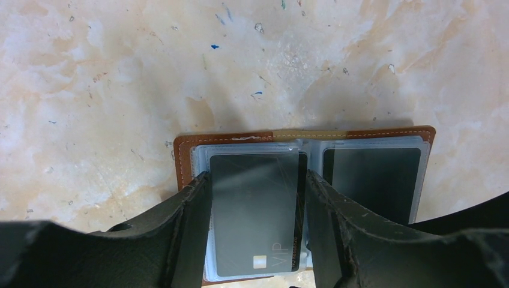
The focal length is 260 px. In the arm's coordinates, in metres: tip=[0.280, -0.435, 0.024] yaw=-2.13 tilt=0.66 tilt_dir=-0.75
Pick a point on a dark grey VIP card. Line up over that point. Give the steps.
Dark grey VIP card: pixel (255, 183)
Where the gripper would land: (258, 177)
Offset right in the picture ≈ -0.003 m
Offset up in the picture ≈ -0.003 m
Picture right, in the arm's axes = (cos(yaw), sin(yaw)) = (cos(-2.13), sin(-2.13)) = (-0.531, -0.848)
Picture up, in the arm's axes = (-sin(yaw), cos(yaw)) = (0.848, -0.531)
Move = offset right * picture right + offset up * picture up = -0.003 * (-0.531, -0.848) + (-0.003) * (0.848, -0.531) = (-0.001, 0.004) m
Target = tip + move = (0.280, -0.435) + (-0.001, 0.004) = (0.279, -0.431) m
Length of the move = sqrt((-0.001)^2 + 0.004^2) = 0.004 m
Already lined up (within 0.02 m)? 0.004 < 0.02, so yes
